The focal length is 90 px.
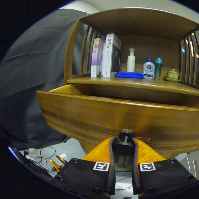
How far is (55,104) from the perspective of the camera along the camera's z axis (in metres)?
0.188

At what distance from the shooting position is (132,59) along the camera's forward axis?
1.373 feet

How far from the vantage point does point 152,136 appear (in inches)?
4.72

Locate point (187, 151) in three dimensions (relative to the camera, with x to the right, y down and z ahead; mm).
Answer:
(179, 134, 91)

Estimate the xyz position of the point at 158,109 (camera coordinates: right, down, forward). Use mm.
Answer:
(79, 16, 103)

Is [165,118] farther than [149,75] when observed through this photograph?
No

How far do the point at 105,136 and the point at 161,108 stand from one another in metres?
0.113

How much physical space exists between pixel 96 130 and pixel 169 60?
603mm

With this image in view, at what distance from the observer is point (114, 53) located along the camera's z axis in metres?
0.395

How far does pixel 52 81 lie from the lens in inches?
30.16

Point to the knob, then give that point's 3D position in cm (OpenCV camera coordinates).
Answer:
(125,136), at (3.7, 6.5, 12.4)

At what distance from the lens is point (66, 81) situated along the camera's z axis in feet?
1.138

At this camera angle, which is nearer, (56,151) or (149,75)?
(149,75)

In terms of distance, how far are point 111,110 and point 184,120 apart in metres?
0.118

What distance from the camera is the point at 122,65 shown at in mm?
541

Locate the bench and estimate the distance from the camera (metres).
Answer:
(140, 83), 0.233 metres

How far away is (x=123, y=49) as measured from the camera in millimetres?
504

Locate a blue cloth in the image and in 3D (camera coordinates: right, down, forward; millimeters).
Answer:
(129, 74), at (136, -135, 394)

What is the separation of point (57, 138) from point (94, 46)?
3.678ft
